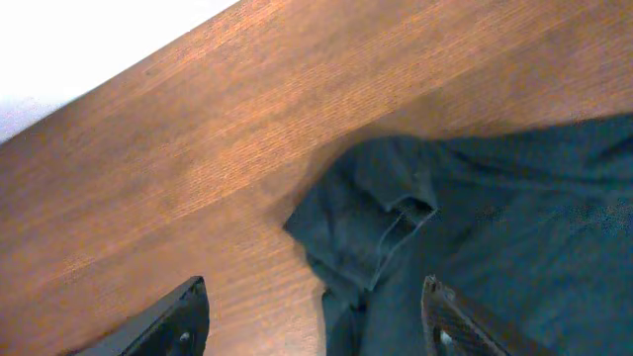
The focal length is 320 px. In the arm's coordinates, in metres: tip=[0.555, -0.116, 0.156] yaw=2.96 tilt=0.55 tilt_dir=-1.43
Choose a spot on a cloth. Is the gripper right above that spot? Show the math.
Cloth: pixel (497, 214)
Where the gripper would land: (355, 236)
Error right in the picture ~ 0.103 m
Error up in the picture ~ 0.018 m
Picture right, in the arm's axes = (cos(yaw), sin(yaw)) = (cos(2.96), sin(2.96)) = (-0.984, 0.181)
Picture up, in the arm's axes = (-sin(yaw), cos(yaw)) = (-0.181, -0.984)
Move = error right * picture right + error up * picture up = 0.103 * (-0.984, 0.181) + 0.018 * (-0.181, -0.984) = (-0.105, 0.001) m
Target = tip + move = (0.555, -0.116) + (-0.105, 0.001) = (0.450, -0.115) m
Distance to move = sqrt((-0.105)**2 + 0.001**2) = 0.105 m
Lined up (within 0.02 m)? 0.105 >= 0.02, so no
